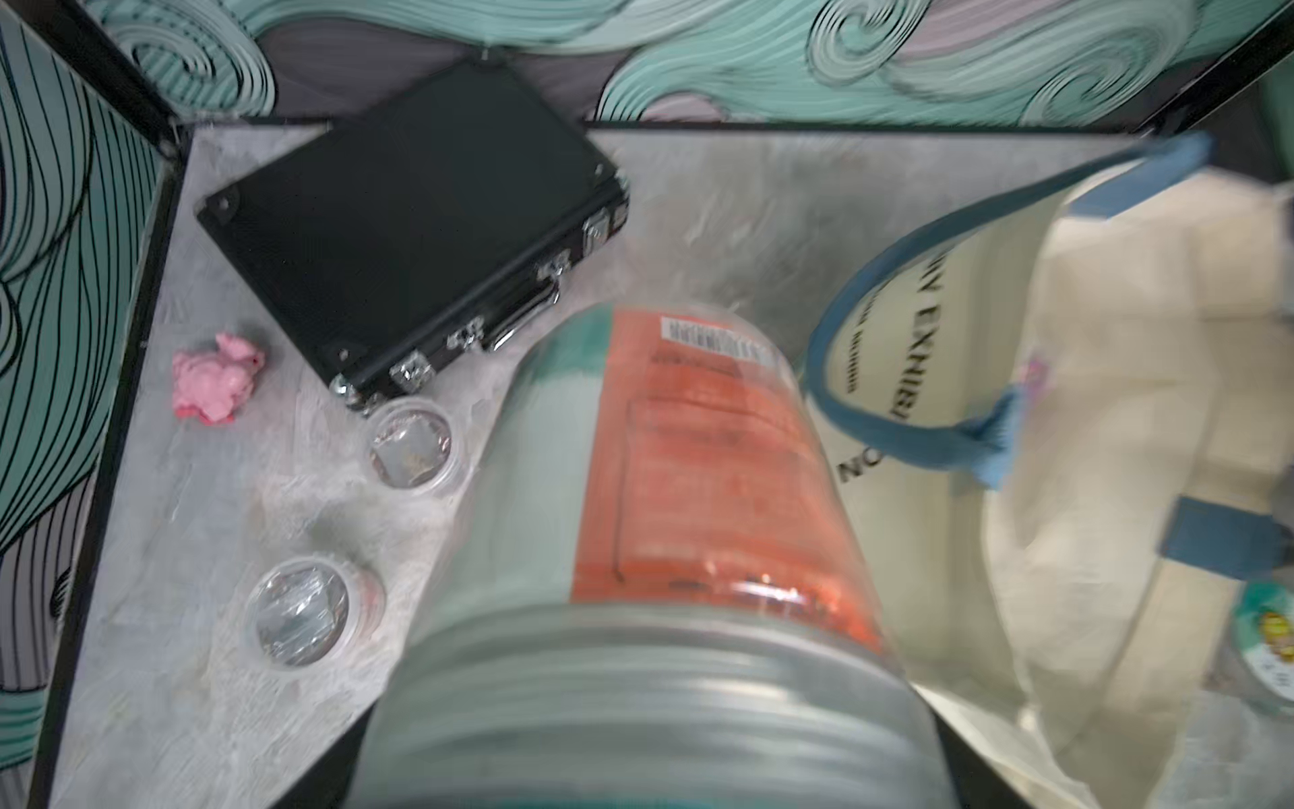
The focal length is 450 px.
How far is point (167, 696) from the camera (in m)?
0.317
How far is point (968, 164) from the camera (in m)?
0.533
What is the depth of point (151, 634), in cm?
32.6
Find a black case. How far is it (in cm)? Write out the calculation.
Position in the image: (420, 232)
Endpoints: (274, 315), (588, 141)
Size in the image = sqrt((588 - 274)^2 + (315 - 141)^2) = 359 px
Physical size: about 28.4 cm
Depth = focal length * physical size / size in the image = 450 * 28.4 / 359 = 35.6 cm
